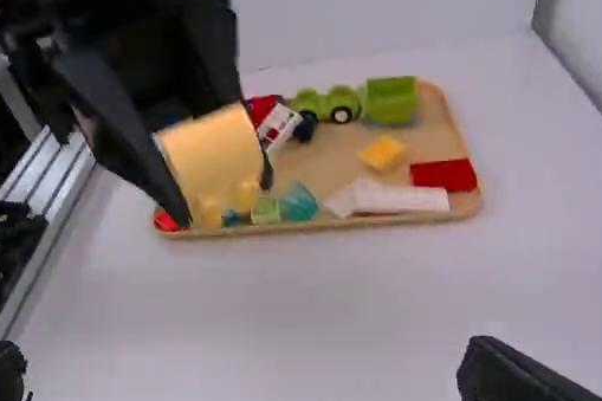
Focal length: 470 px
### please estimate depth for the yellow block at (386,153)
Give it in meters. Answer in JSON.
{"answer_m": 0.56}

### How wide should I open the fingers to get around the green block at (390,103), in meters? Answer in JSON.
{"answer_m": 0.07}

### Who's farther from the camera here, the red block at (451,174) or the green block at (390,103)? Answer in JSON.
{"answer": "green block"}

